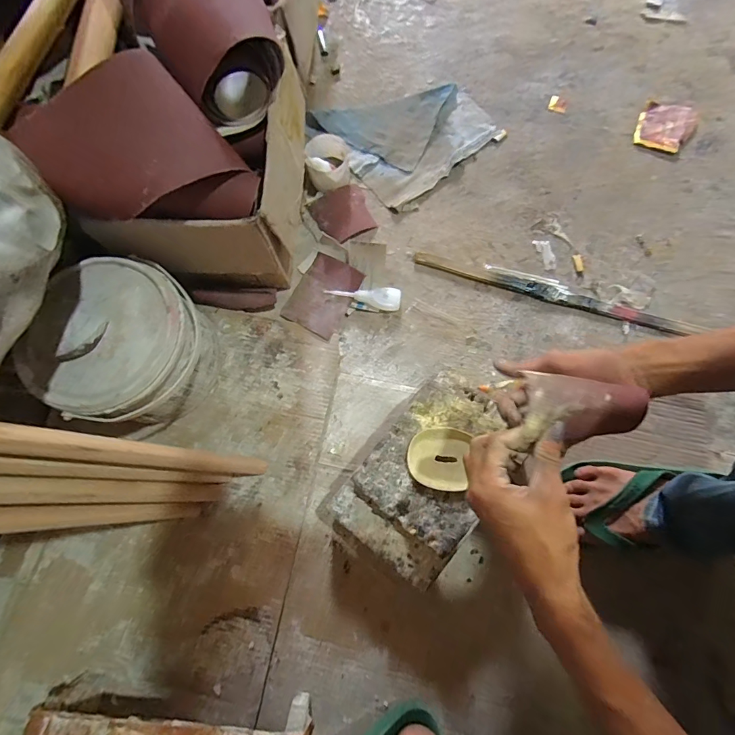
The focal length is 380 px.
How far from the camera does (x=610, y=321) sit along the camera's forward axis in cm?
55.1

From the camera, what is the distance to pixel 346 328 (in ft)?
1.849

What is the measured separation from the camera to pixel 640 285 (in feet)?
1.847

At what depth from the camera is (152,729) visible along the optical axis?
36.8 cm

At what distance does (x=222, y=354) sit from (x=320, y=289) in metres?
0.169

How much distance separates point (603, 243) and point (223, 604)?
2.407 feet

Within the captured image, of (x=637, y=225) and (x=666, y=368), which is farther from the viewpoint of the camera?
(x=637, y=225)

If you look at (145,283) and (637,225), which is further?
(637,225)

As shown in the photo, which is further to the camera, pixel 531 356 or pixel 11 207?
pixel 531 356

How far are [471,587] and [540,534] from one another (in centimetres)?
26.3

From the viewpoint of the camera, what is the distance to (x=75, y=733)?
1.201ft

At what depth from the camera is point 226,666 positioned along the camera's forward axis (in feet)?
1.522

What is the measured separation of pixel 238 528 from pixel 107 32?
626mm

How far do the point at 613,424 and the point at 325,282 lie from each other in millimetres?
407

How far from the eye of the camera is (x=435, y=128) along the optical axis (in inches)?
24.94

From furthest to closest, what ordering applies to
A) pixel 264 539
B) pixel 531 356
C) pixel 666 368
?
pixel 531 356, pixel 264 539, pixel 666 368

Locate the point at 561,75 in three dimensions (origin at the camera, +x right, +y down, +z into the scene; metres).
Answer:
(0.332, -0.500, 0.656)

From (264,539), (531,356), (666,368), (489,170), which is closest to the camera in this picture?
(666,368)

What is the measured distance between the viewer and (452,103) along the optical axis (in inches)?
25.34

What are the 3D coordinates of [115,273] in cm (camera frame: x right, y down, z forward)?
(-28.6, -10.7, 43.8)

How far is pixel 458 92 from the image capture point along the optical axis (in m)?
0.649

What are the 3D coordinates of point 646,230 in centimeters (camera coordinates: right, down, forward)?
(42.8, -21.1, 58.5)

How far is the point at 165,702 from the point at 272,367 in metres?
0.422
